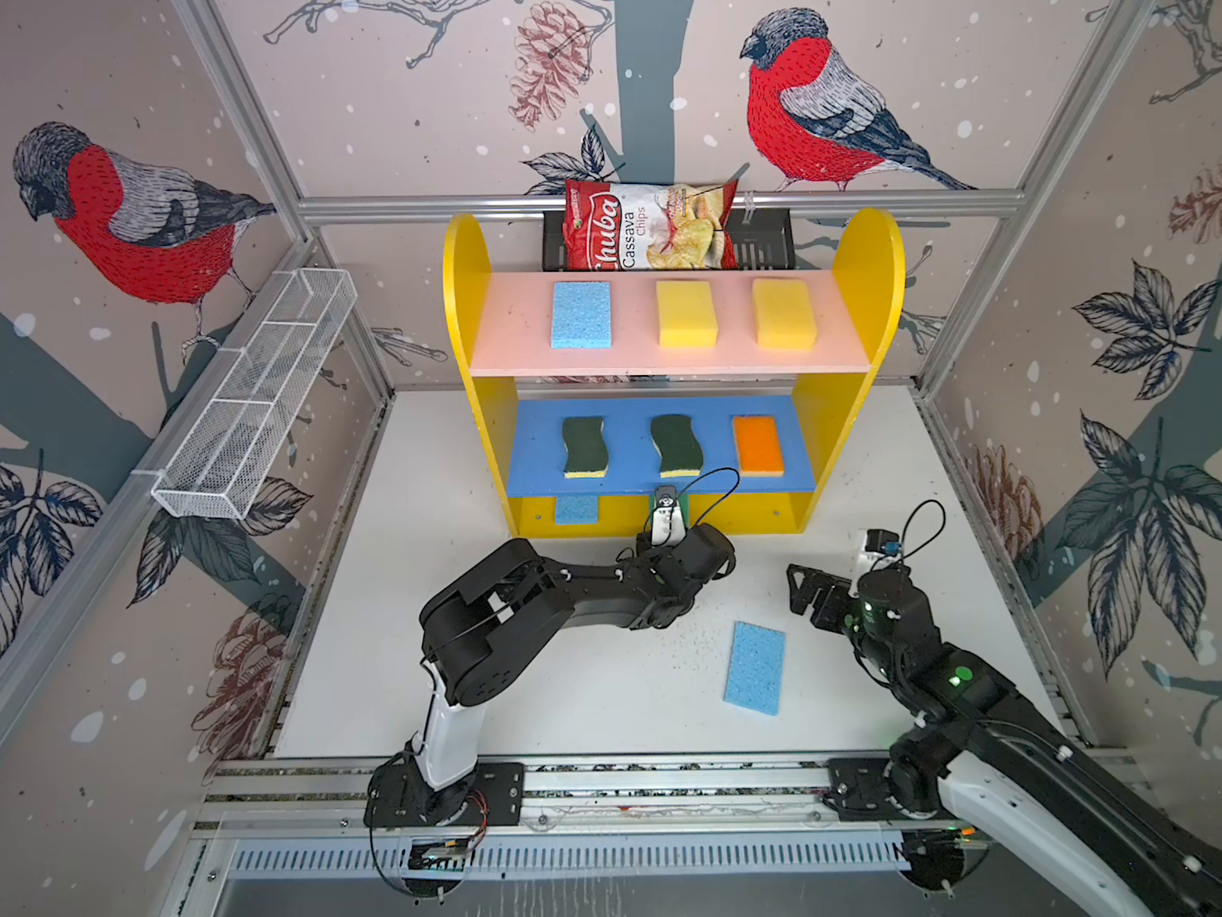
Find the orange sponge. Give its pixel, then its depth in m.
(758, 441), 0.933 m
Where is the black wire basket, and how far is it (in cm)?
(766, 242), 95.6 cm
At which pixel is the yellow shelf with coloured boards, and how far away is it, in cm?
(592, 395), 125.5 cm
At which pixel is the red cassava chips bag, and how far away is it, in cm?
(609, 226), 89.0 cm
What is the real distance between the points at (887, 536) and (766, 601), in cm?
27.1
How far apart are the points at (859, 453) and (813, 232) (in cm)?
42.8
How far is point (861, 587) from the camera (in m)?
0.635
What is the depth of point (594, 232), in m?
0.894
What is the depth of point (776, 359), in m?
0.705
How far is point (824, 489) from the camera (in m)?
0.900
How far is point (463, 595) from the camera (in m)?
0.518
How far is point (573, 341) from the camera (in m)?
0.704
